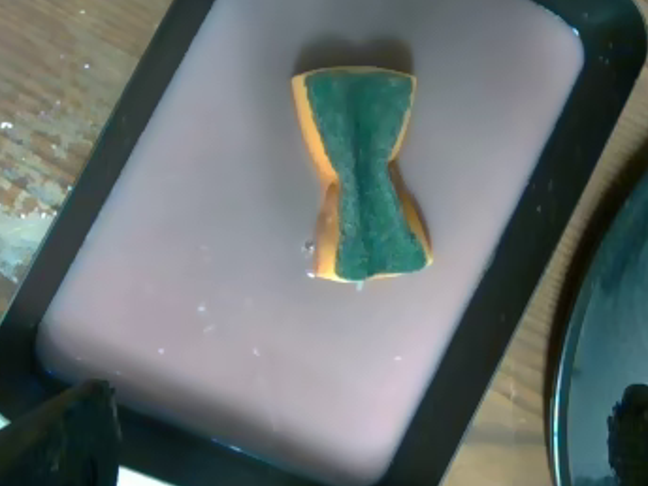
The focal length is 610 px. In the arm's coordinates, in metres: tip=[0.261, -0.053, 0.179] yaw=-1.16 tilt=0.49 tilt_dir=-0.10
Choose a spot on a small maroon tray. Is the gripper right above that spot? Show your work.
Small maroon tray: at (232, 238)
Where the gripper would land: (257, 261)
Offset right in the image: about -0.012 m
Offset up in the image: about 0.011 m
Image right, in the arm's axes = (cos(yaw), sin(yaw)) = (cos(-1.16), sin(-1.16)) = (0.399, -0.917)
Image up, in the arm's axes = (-sin(yaw), cos(yaw)) = (0.917, 0.399)
Move = offset right * image right + offset up * image up = -0.012 * (0.399, -0.917) + 0.011 * (0.917, 0.399) = (0.005, 0.015) m
Target = tip + move = (0.261, -0.053) + (0.005, 0.015) = (0.266, -0.038) m
Length of the move = sqrt(0.005^2 + 0.015^2) = 0.016 m
Lined up (within 0.02 m)? 0.016 < 0.02, so yes
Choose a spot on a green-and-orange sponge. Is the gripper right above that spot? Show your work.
Green-and-orange sponge: at (362, 172)
Where the gripper would land: (257, 261)
Offset right in the image: about 0.040 m
Offset up in the image: about 0.041 m
Image right, in the arm's axes = (cos(yaw), sin(yaw)) = (cos(-1.16), sin(-1.16)) = (0.399, -0.917)
Image up, in the arm's axes = (-sin(yaw), cos(yaw)) = (0.917, 0.399)
Move = offset right * image right + offset up * image up = 0.040 * (0.399, -0.917) + 0.041 * (0.917, 0.399) = (0.054, -0.020) m
Target = tip + move = (0.261, -0.053) + (0.054, -0.020) = (0.315, -0.073) m
Length of the move = sqrt(0.054^2 + (-0.020)^2) = 0.058 m
Lined up (within 0.02 m)? 0.058 >= 0.02, so no
